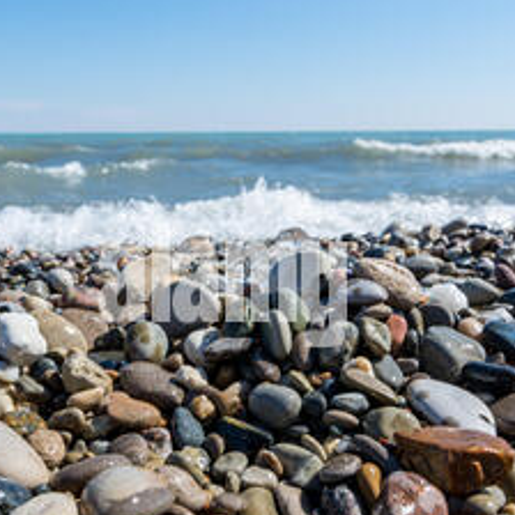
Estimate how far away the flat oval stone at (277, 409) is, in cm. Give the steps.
Edge pixels: (247, 406), (302, 406)
True size ~ 5.0 cm
Apparent size = 302 - 247 = 55 px
Focal length ~ 520 px
Distance = focal length * true size / apparent size = 520 * 5.0 / 55 = 47.3 cm
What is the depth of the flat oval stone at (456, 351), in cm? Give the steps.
Edge pixels: (417, 355), (486, 355)
True size ~ 7.0 cm
Apparent size = 486 - 417 = 69 px
Distance = focal length * true size / apparent size = 520 * 7.0 / 69 = 52.8 cm
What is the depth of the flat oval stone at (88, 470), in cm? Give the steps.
Edge pixels: (53, 489), (116, 453)
True size ~ 5.4 cm
Apparent size = sqrt((116 - 53)**2 + (489 - 453)**2) = 73 px
Distance = focal length * true size / apparent size = 520 * 5.4 / 73 = 38.5 cm
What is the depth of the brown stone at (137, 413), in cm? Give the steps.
Edge pixels: (103, 402), (163, 426)
True size ~ 5.9 cm
Apparent size = sqrt((163 - 103)**2 + (426 - 402)**2) = 65 px
Distance = focal length * true size / apparent size = 520 * 5.9 / 65 = 47.2 cm
